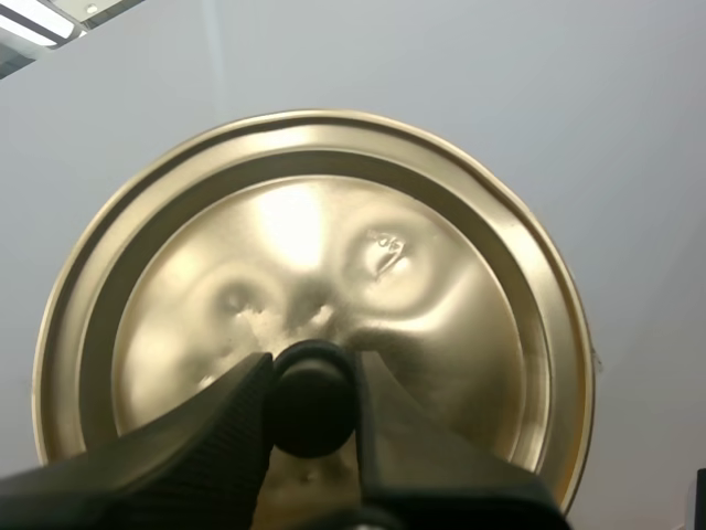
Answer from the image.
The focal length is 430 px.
The range from the camera to the surface at [685, 318] is 18 in.
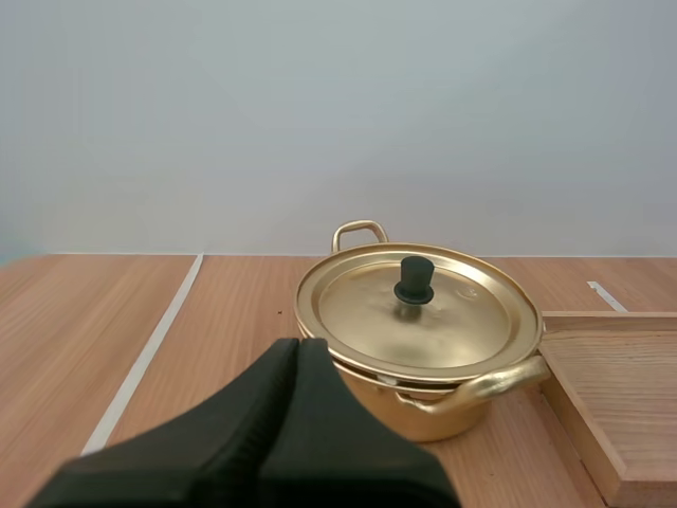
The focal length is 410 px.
The range from the camera to the lid @ [424, 316] is 11 in.
